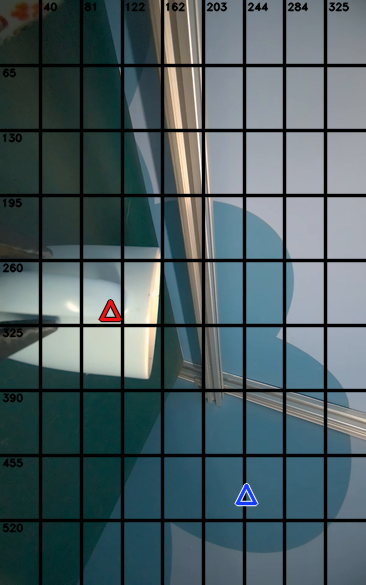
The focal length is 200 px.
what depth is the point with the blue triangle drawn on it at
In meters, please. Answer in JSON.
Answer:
{"result_m": 0.349}
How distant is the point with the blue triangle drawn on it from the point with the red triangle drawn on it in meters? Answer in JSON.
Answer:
{"result_m": 0.462}
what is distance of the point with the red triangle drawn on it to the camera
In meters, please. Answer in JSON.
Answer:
{"result_m": 0.082}
